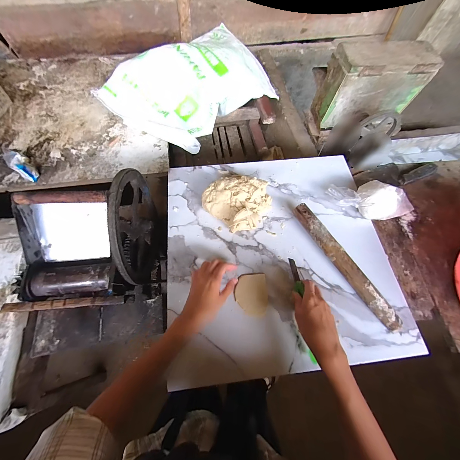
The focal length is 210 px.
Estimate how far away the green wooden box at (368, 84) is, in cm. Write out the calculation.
Endpoints: (315, 92), (443, 64)
True span ≈ 50.3 cm
Apparent span = √((443 - 315)² + (92 - 64)²) = 131 px
Distance from the camera = focal length × true span / apparent span = 210 × 50.3 / 131 = 80.6 cm
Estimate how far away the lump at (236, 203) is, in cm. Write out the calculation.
Endpoints: (201, 202), (271, 202)
True span ≈ 16.5 cm
Apparent span = 271 - 201 = 70 px
Distance from the camera = focal length × true span / apparent span = 210 × 16.5 / 70 = 49.5 cm
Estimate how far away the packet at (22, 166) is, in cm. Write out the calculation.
Endpoints: (2, 151), (38, 178)
True span ≈ 16.1 cm
Apparent span = √((38 - 2)² + (178 - 151)²) = 45 px
Distance from the camera = focal length × true span / apparent span = 210 × 16.1 / 45 = 75.1 cm
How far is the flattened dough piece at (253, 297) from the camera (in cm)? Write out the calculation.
Endpoints: (251, 273), (251, 316)
True span ≈ 8.8 cm
Apparent span = 316 - 273 = 43 px
Distance from the camera = focal length × true span / apparent span = 210 × 8.8 / 43 = 43.0 cm
